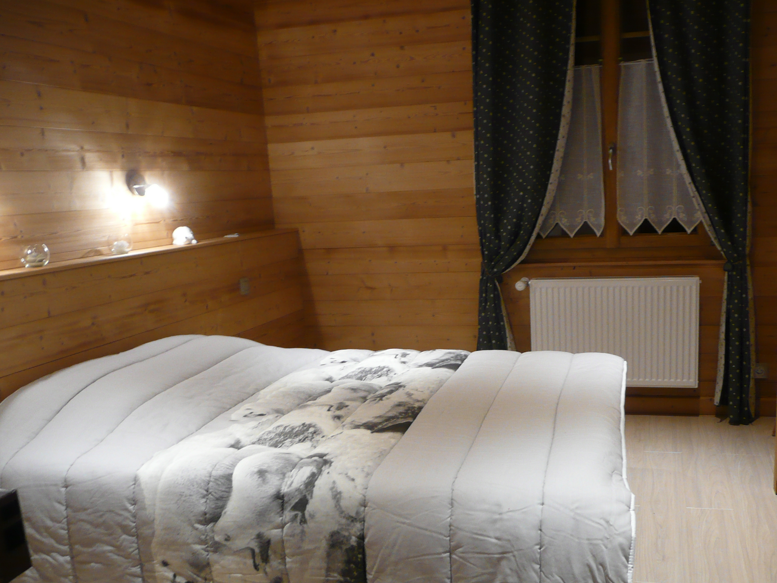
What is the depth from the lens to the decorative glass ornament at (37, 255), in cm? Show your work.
Edge pixels: (20, 258), (50, 258)
Actual span parallel to the image plane ≈ 11.0 cm
Span in the image = 50 − 20 = 30 px
Focal length ≈ 750 px
Distance = focal length × actual span ÷ span in the image = 750 × 11.0 ÷ 30 = 275.0 cm
